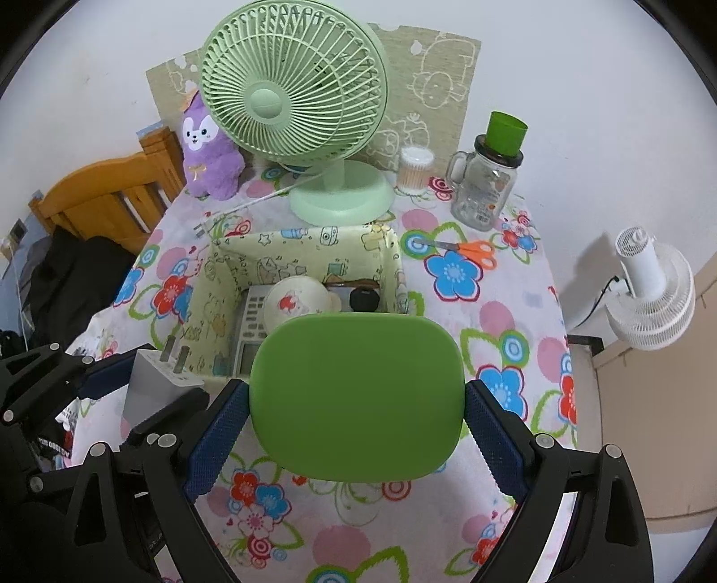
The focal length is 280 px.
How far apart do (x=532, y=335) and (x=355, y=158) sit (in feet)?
1.409

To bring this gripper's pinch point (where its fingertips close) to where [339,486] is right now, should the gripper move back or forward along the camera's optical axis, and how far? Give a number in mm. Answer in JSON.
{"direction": "forward", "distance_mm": 104}

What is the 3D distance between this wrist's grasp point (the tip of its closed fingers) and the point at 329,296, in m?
0.151

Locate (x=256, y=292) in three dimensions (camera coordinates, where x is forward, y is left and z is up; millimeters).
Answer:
(310, 118, 18)

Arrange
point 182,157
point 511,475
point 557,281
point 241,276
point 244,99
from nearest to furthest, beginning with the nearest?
1. point 511,475
2. point 244,99
3. point 241,276
4. point 182,157
5. point 557,281

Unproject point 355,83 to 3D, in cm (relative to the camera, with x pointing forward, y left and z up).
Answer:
(18.3, 0.1, 19.5)

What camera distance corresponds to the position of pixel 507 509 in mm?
209

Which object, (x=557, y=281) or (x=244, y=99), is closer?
(x=244, y=99)

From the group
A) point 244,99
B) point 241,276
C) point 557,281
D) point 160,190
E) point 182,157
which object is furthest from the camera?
point 557,281

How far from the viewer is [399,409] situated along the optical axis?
104 mm

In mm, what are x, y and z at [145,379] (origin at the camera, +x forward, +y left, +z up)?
(112, 113, -38)

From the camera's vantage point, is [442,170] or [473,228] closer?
[473,228]

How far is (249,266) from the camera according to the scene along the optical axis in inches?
11.48

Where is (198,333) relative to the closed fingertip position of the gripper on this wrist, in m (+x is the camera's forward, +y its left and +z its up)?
(0.096, 0.148, 0.012)

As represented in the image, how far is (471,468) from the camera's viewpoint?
23.7 cm

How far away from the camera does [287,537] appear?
20.3cm

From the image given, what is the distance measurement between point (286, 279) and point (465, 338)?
21.6cm

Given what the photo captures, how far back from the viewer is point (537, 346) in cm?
30.5

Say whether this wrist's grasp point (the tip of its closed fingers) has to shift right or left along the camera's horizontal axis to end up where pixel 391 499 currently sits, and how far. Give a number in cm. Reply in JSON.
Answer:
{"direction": "right", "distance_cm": 3.4}

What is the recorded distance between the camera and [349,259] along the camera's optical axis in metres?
0.292

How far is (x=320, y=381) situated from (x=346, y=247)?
191 millimetres

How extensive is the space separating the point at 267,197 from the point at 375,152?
21.4cm

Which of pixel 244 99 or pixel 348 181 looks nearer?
pixel 244 99

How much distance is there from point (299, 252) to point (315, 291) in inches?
1.81

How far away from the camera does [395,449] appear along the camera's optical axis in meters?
0.101

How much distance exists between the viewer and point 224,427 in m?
0.085
